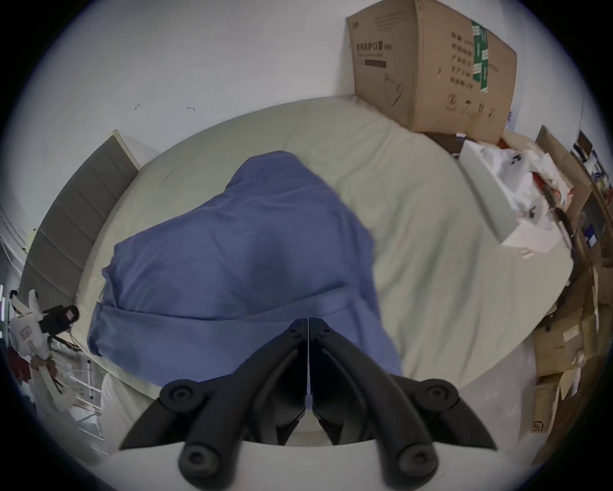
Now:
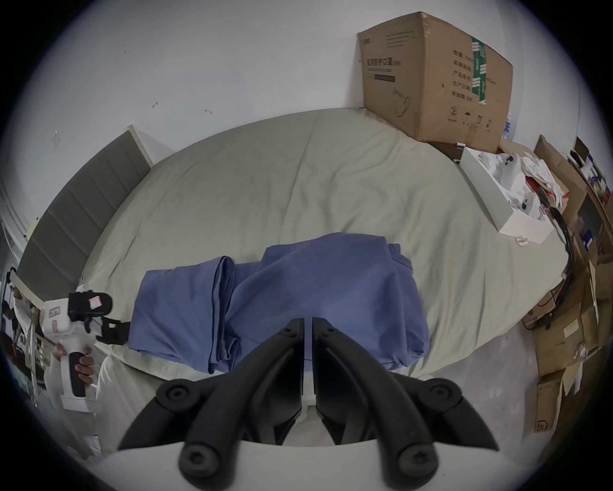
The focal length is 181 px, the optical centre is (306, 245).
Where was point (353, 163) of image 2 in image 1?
[336, 162]
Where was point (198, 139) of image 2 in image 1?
[183, 137]
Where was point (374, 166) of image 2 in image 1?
[359, 165]
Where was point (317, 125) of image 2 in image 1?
[302, 117]
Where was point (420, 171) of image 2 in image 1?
[413, 169]
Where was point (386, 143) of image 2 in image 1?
[376, 136]
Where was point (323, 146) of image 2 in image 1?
[306, 143]
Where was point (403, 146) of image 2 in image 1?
[395, 139]
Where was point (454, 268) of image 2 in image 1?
[443, 295]
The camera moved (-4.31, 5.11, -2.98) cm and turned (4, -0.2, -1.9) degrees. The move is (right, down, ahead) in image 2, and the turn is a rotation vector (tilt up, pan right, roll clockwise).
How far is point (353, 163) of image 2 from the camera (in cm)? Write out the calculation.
In image 1: (336, 162)
Lens distortion: too large to triangulate
Depth by eye ~ 41.4 cm
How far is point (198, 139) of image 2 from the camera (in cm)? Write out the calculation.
In image 1: (183, 137)
Lens distortion: too large to triangulate
Depth by eye ~ 91.4 cm
